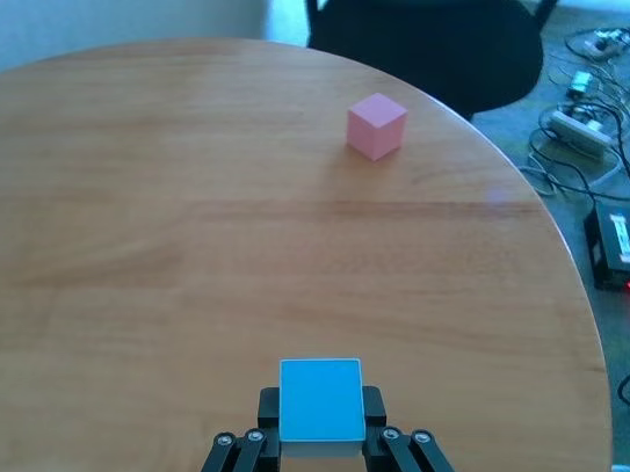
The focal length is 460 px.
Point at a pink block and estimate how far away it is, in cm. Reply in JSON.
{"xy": [378, 118], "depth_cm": 31.6}
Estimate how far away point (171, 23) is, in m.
0.803
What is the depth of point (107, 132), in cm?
37.4
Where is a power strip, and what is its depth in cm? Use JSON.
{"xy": [587, 138], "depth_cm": 137.5}
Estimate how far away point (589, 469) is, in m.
0.206
